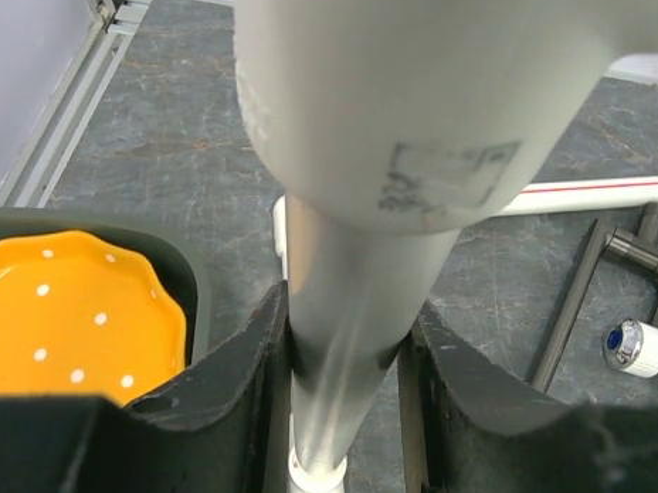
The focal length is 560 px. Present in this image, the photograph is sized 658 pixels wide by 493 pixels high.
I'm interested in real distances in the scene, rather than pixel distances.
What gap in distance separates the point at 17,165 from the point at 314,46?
548 millimetres

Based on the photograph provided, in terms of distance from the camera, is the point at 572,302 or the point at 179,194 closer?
the point at 572,302

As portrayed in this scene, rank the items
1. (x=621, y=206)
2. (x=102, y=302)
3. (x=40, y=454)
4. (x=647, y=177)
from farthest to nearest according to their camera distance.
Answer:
(x=647, y=177), (x=621, y=206), (x=102, y=302), (x=40, y=454)

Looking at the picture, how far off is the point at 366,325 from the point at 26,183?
0.474 meters

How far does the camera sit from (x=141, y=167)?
0.470 m

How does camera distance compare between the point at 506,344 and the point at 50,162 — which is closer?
the point at 506,344

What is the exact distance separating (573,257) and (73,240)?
0.377 meters

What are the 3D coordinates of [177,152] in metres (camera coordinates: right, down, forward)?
(-0.128, -0.081, 0.478)

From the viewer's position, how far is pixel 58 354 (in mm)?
366

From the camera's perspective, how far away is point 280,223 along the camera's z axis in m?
0.447

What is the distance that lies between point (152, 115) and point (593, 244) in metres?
0.387

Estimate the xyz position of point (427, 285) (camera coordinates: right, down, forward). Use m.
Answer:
(0.017, 0.007, 0.097)

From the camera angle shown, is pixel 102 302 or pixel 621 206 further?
pixel 621 206

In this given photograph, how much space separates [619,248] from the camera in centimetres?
42.7

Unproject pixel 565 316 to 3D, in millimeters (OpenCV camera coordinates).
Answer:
(174, 52, 402)

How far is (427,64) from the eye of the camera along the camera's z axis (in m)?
0.050

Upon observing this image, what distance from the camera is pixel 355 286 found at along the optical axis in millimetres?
90

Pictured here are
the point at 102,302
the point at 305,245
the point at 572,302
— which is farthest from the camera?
the point at 572,302

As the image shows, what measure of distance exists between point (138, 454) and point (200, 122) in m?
0.477

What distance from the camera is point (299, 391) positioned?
0.149m

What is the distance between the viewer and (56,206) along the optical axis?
0.452m

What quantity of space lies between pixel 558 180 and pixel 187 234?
318 millimetres

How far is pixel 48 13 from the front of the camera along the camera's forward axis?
532 mm
